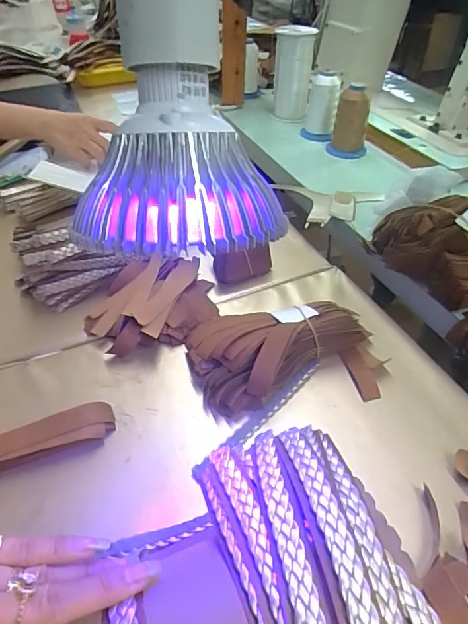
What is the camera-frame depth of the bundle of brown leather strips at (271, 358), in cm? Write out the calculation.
Edge pixels: (198, 385), (385, 361)
True span across the line of sight ≈ 18.7 cm
Span in the image = √((385 − 198)² + (385 − 361)²) = 189 px
Focal length ≈ 430 px
Depth = focal length × true span ÷ span in the image = 430 × 18.7 ÷ 189 = 42.5 cm
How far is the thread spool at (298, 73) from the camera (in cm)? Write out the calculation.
Edge pixels: (297, 25), (282, 120)
True span across the line of sight ≈ 18.2 cm
Span in the image = √((297 − 282)² + (120 − 25)²) = 96 px
Depth = focal length × true span ÷ span in the image = 430 × 18.2 ÷ 96 = 81.5 cm
